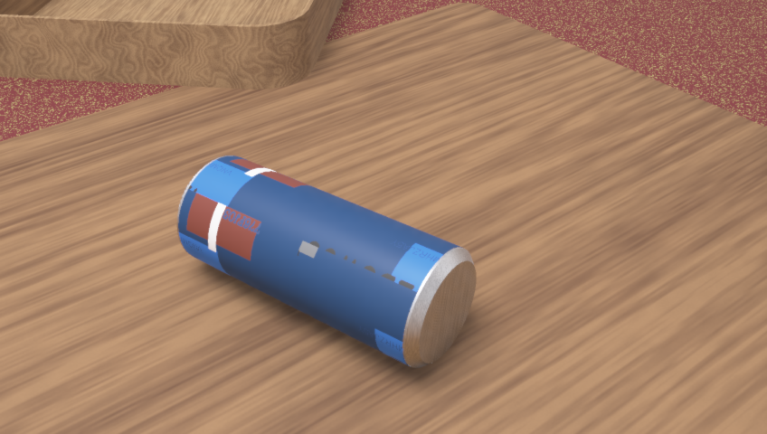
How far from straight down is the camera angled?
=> roughly 54°
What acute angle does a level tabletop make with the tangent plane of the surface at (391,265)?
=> roughly 26°
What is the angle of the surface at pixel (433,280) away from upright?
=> roughly 41°
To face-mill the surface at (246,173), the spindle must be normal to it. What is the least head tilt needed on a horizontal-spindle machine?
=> roughly 85°
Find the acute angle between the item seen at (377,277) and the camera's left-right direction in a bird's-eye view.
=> roughly 35°
